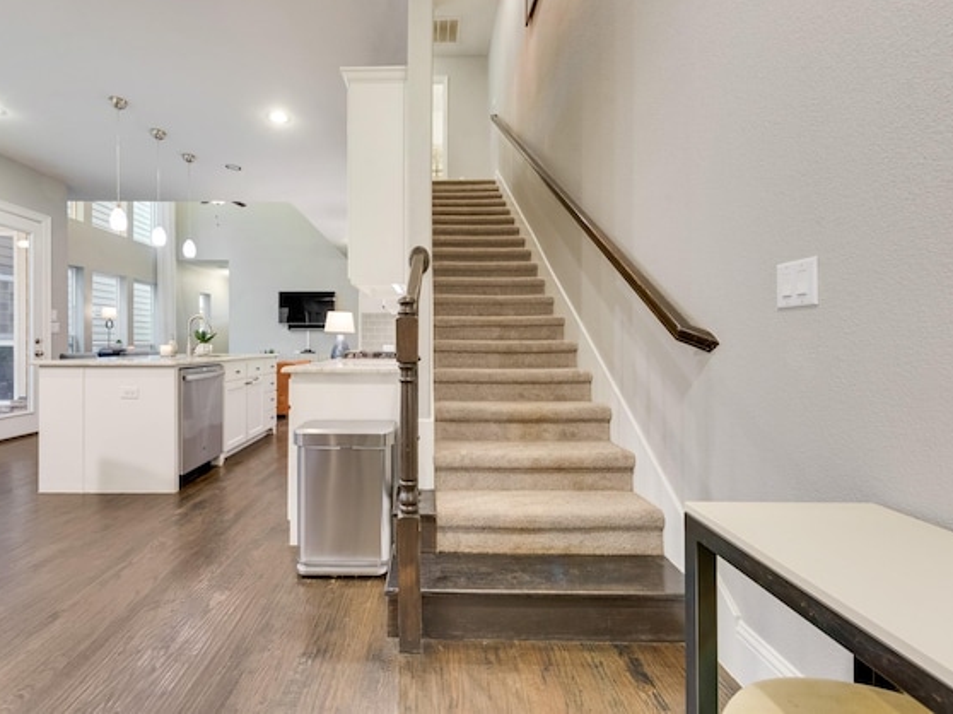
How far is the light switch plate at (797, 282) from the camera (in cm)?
129.8
